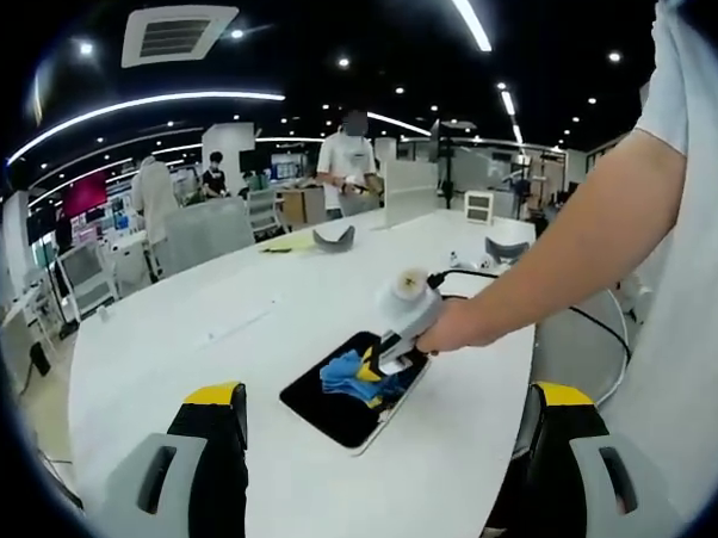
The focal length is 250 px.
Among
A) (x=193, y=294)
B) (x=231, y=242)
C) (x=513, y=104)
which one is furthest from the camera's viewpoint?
(x=513, y=104)

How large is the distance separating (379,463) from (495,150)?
6.450m

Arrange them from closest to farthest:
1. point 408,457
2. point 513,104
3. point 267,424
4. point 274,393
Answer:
point 408,457
point 267,424
point 274,393
point 513,104

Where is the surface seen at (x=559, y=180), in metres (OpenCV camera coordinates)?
(4.873, -2.253, 4.499)

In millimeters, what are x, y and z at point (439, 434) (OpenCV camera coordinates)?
(104, 225, 277)

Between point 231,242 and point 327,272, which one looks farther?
point 231,242

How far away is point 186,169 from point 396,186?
20.137 feet

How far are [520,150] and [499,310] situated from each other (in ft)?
21.360

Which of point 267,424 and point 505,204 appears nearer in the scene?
point 267,424

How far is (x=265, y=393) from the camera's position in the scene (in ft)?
1.187

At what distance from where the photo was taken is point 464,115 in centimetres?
472.0

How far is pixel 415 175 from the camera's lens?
1.499m

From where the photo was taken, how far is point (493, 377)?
0.361 m

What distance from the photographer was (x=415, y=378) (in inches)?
14.94

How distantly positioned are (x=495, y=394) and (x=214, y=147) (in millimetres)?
6580

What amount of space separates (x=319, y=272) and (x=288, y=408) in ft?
1.749

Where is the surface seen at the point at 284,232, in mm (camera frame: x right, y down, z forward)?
(-1063, -524, 3471)

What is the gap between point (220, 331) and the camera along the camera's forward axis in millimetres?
523

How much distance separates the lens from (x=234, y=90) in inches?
126.34

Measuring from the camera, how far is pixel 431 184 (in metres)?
1.709

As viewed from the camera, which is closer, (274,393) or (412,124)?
(274,393)

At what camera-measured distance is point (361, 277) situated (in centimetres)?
77.3

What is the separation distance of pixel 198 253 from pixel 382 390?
103.8 centimetres
